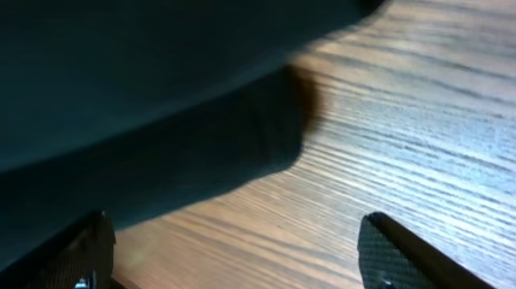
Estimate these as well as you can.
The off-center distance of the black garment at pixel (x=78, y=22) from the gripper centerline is 5.4 cm left.
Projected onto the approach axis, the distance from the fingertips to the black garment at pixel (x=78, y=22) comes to 5.9 cm.
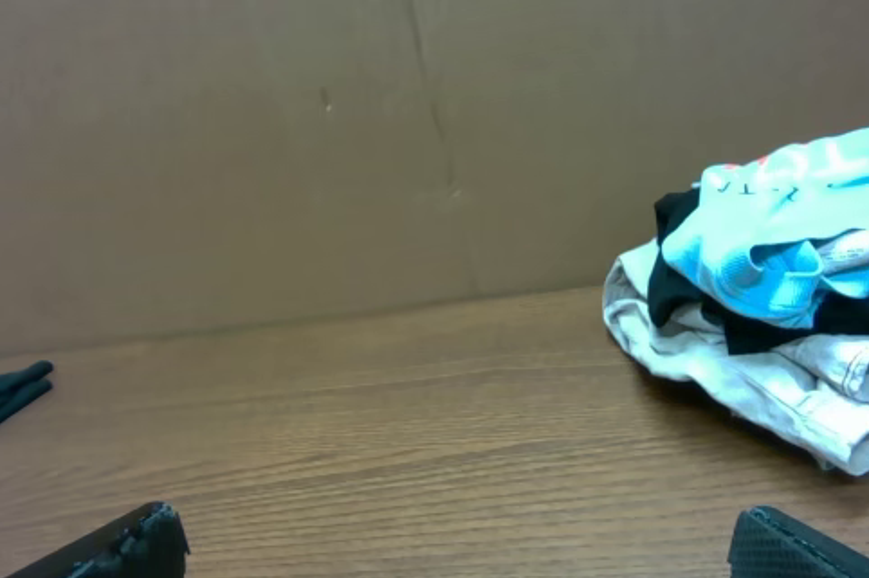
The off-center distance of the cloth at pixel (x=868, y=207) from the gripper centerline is 22.2 cm right.
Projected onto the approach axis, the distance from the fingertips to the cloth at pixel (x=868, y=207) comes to 24.2 cm.
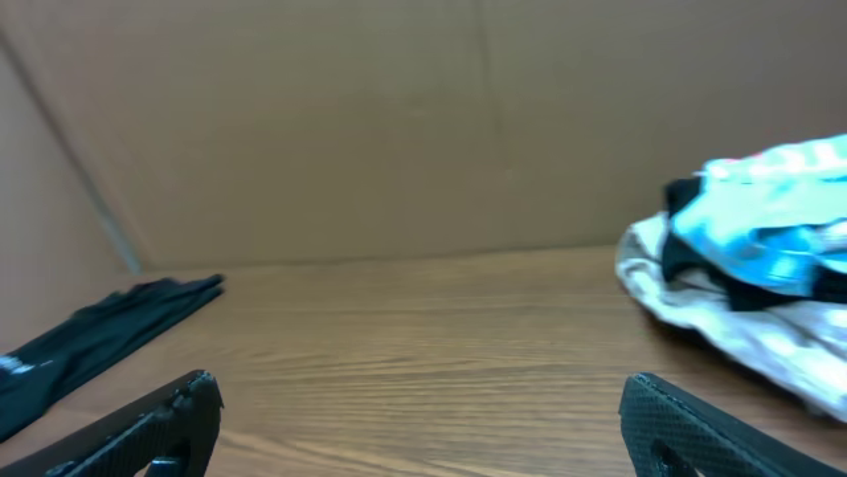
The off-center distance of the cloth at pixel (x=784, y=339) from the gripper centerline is 24.7 cm right.
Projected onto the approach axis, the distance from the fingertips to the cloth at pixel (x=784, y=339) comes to 16.4 cm.
